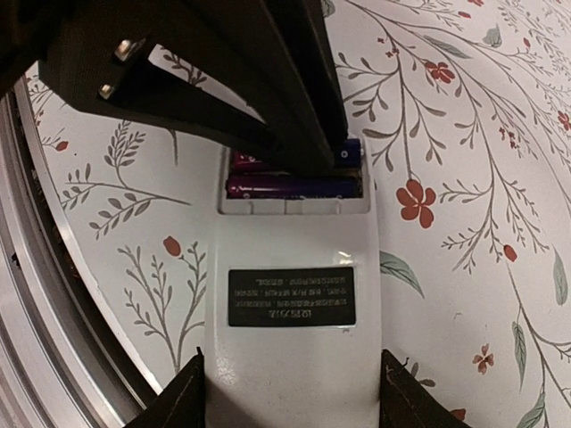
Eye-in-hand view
Operator: From this vantage point, how far off is the surface at [308, 358]? Report lengths in inches. Answer in a sentence.
Robot: The camera sees the surface at [308, 358] at a depth of 3.1 in.
Operator: How much further from the lens than the surface at [99, 111] is the surface at [239, 244]? Report lengths in inches. Answer in a sentence.
Robot: The depth of the surface at [239, 244] exceeds that of the surface at [99, 111] by 0.8 in.
Operator: Estimate depth: the surface at [237, 169]. Report lengths in inches. Answer in a sentence.
Robot: The distance between the lens and the surface at [237, 169] is 4.0 in.
Operator: The surface at [325, 94] and the surface at [72, 306]: which of them is farther from the lens? Answer in a sentence.
Robot: When the surface at [325, 94] and the surface at [72, 306] are compared by camera distance, the farther is the surface at [72, 306].
Operator: How far are the surface at [99, 111] and the surface at [72, 306] from each other? Report lengths in inches. Answer in a sentence.
Robot: The Euclidean distance from the surface at [99, 111] to the surface at [72, 306] measures 3.4 in.
Operator: Tell me the distance from the viewpoint to the surface at [79, 196]. Report lengths in inches. Answer in a sentence.
Robot: The surface at [79, 196] has a depth from the camera of 4.6 in.
Operator: Let me check the distance from the surface at [239, 244] to the surface at [325, 94]. Report lengths in inches. Answer in a sentence.
Robot: As the crow flies, the surface at [239, 244] to the surface at [325, 94] is 2.0 in.
Operator: Using depth, how far is the surface at [237, 169] from the surface at [79, 196]? Report lengths in inches. Answer in a sentence.
Robot: Measured point to point, the surface at [237, 169] and the surface at [79, 196] are 3.1 in apart.
